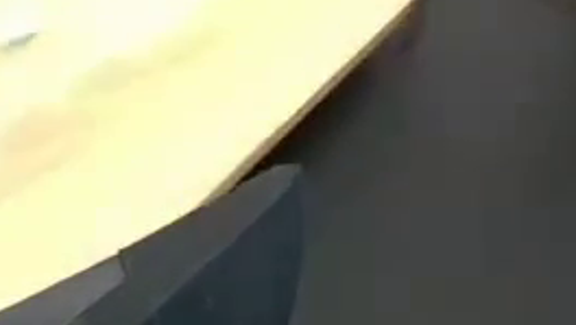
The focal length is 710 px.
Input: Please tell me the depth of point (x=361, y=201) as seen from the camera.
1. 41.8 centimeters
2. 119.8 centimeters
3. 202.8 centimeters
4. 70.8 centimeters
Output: 1
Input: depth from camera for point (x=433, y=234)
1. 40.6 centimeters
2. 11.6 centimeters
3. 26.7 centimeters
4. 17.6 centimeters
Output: 1
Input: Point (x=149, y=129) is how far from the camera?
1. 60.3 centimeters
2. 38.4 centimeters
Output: 2
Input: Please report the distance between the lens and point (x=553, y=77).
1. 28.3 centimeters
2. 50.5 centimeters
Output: 2
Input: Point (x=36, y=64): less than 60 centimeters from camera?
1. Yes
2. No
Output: 1
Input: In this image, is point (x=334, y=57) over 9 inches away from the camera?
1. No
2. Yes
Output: 2
